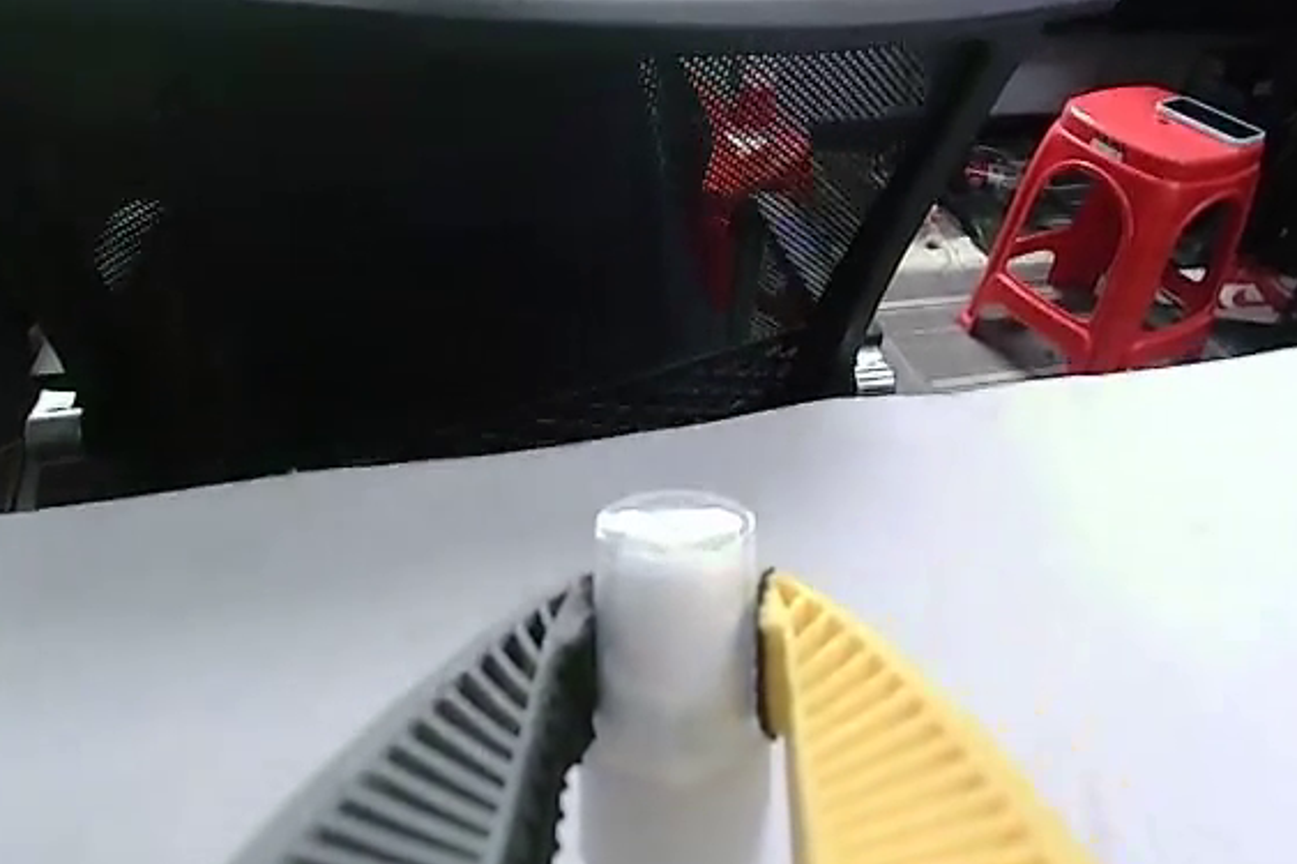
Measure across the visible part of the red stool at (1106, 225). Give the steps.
Actual size ≈ 36.7 cm
Opposite edges: (1017, 188), (1232, 278)
Size in pixels = √((1232 − 1017)² + (278 − 188)²) = 233 px
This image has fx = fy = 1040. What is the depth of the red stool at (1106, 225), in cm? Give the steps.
Distance = focal length × actual size ÷ size in pixels = 1040 × 36.7 ÷ 233 = 163.8 cm
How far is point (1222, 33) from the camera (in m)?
1.894
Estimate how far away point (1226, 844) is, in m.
0.318
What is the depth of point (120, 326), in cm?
50.4
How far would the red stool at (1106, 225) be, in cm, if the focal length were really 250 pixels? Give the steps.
Distance = focal length × actual size ÷ size in pixels = 250 × 36.7 ÷ 233 = 39.4 cm
